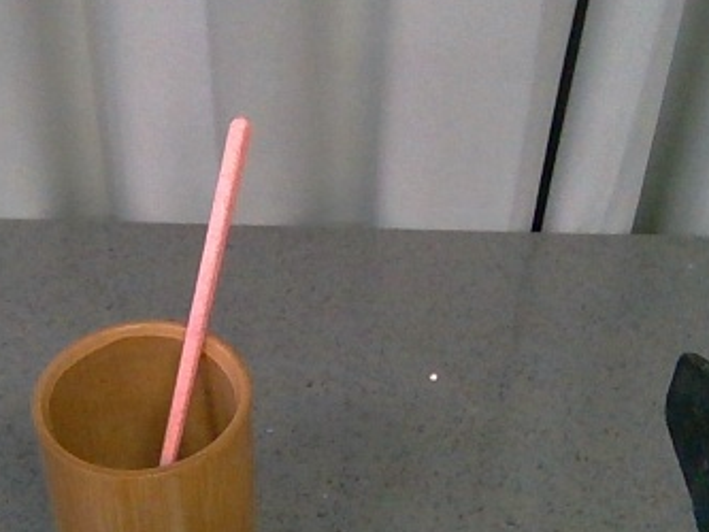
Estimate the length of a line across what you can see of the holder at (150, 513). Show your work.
True span ≈ 7.3 cm
Edges: (55, 507), (253, 500)
Span in the image = √((253 − 55)² + (507 − 500)²) = 198 px
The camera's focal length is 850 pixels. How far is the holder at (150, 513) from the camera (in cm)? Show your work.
Depth = focal length × true span ÷ span in the image = 850 × 7.3 ÷ 198 = 31.3 cm
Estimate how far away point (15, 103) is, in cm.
61.8
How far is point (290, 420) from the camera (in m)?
0.478
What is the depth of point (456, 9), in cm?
55.6
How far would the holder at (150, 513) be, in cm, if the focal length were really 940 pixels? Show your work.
Depth = focal length × true span ÷ span in the image = 940 × 7.3 ÷ 198 = 34.7 cm
